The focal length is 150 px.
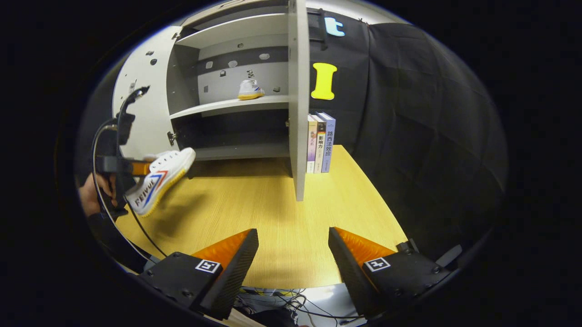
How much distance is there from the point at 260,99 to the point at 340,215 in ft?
1.526

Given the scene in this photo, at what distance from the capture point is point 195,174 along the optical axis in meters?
0.582

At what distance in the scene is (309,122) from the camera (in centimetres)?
49.3

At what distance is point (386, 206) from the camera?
40.0 cm

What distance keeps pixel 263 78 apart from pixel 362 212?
0.759 m

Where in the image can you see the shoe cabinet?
[181,68]

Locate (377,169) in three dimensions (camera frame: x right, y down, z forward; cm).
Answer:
(61.6, 2.2, 89.7)

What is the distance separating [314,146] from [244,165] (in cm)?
33.7

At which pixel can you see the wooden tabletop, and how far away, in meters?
(254, 204), 0.447 meters

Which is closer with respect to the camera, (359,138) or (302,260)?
(302,260)

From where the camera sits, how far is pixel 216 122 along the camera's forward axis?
69.6 centimetres

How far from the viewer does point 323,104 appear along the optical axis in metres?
0.805

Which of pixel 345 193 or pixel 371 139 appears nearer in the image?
pixel 345 193

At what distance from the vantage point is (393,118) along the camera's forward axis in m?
0.677

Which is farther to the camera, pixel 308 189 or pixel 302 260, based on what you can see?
pixel 308 189

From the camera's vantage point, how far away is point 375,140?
876mm

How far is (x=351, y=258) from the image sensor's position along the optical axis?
7.8cm

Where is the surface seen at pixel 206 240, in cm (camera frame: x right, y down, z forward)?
(-23.9, 23.6, 30.8)

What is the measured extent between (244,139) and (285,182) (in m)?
0.286
